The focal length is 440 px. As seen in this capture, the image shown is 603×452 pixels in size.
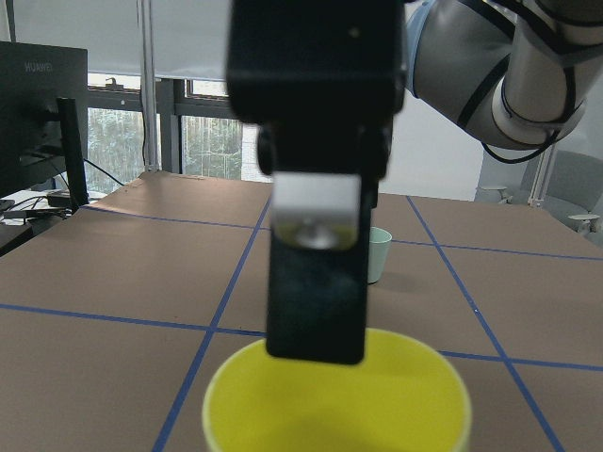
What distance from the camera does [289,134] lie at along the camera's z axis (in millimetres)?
101

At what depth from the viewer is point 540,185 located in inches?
51.82

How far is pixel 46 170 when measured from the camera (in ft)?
3.474

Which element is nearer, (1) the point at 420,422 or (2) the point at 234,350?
(1) the point at 420,422

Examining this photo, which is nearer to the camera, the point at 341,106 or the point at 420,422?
the point at 341,106

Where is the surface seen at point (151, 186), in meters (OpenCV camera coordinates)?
(-0.407, -0.111, 1.185)

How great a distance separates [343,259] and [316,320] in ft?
0.059

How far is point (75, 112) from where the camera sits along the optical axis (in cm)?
103.4

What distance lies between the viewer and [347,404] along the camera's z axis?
155mm

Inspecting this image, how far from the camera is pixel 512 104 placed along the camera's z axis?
36.2 cm

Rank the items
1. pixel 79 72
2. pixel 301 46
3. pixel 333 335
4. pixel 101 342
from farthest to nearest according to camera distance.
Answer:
pixel 79 72, pixel 101 342, pixel 333 335, pixel 301 46

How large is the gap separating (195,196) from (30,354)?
67.1 centimetres

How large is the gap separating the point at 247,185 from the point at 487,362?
33.76 inches

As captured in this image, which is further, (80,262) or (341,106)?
(80,262)

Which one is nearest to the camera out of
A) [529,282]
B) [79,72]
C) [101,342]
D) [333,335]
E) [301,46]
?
[301,46]

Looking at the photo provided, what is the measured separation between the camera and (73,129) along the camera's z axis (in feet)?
3.399

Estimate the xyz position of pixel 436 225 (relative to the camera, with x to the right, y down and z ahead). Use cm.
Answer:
(33.7, -0.6, 109.0)

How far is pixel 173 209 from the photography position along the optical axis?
1033mm

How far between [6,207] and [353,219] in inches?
51.64

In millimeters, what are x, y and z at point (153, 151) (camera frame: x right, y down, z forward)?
(-444, -230, 1309)

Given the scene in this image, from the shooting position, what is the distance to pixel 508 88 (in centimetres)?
35.8

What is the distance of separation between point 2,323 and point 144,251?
271 millimetres

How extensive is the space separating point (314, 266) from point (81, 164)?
111.2cm
